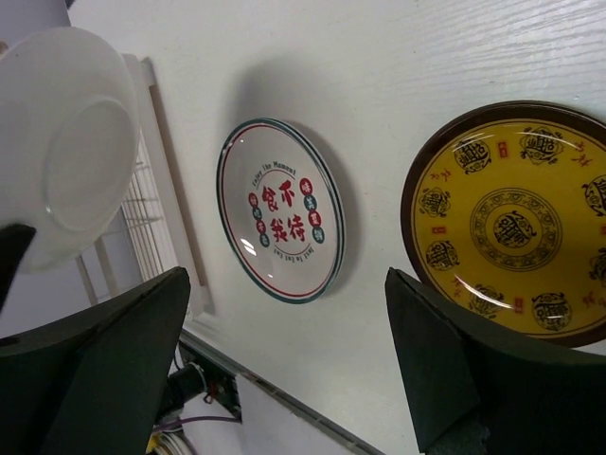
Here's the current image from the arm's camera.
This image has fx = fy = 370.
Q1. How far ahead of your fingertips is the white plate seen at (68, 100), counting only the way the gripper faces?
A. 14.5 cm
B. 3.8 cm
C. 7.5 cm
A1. A

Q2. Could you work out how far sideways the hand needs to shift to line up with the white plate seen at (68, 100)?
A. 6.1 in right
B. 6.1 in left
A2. B

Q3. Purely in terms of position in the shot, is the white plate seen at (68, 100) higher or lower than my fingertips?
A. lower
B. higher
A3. B

